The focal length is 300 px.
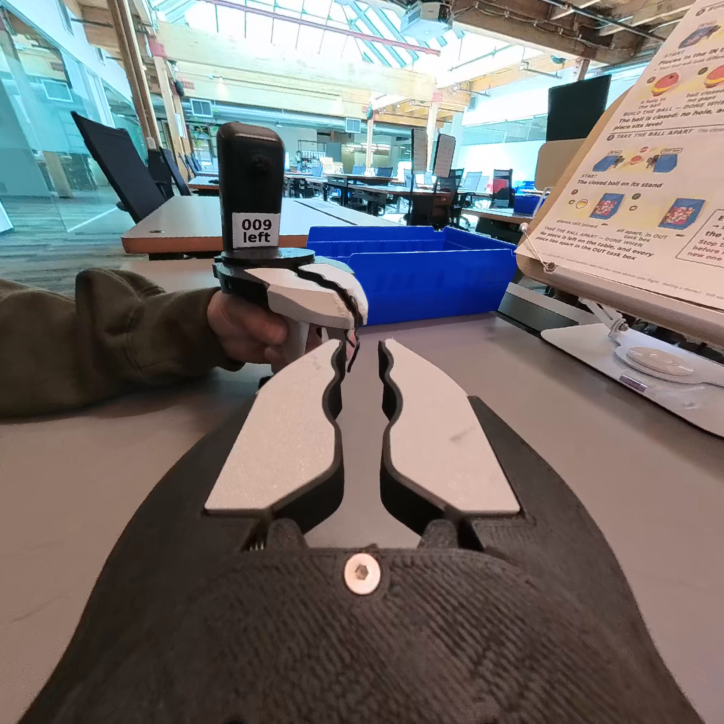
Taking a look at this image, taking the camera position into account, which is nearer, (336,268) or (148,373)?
(336,268)

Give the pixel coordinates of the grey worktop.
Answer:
[548,450]

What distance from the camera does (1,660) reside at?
12.9 centimetres

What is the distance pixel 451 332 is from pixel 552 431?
0.201m

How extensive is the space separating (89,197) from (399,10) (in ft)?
17.410

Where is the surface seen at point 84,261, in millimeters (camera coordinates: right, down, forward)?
(-2746, -991, 3007)

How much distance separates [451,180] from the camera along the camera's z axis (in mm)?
3546

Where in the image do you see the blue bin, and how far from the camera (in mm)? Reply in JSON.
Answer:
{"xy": [430, 282], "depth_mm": 422}

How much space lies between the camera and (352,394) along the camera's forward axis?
0.299m

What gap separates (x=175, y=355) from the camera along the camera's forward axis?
26.2cm

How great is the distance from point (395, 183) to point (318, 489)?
16.590 feet

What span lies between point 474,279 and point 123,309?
41.8 cm

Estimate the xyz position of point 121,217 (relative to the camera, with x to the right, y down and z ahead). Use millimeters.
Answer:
(-3920, -2348, 4946)

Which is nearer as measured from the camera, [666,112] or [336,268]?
[336,268]

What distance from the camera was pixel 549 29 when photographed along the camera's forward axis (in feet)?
15.933

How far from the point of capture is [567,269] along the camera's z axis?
324 millimetres

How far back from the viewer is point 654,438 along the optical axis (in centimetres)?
26.6

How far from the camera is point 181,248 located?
67.4 centimetres

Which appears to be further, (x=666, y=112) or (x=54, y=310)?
(x=666, y=112)
